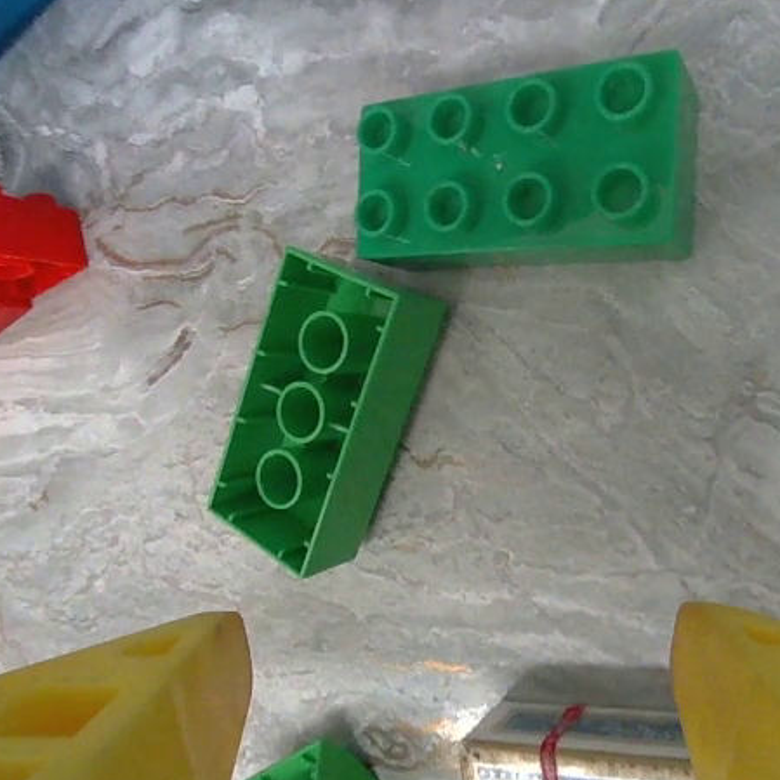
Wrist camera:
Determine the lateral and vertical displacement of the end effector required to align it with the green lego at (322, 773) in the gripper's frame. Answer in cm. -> left by 3.1 centimetres, then down by 7.2 centimetres
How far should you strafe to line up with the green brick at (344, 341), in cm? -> left by 2.4 centimetres
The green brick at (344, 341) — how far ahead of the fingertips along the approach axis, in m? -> 0.068 metres
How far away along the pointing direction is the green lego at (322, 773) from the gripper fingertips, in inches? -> 1.2 inches
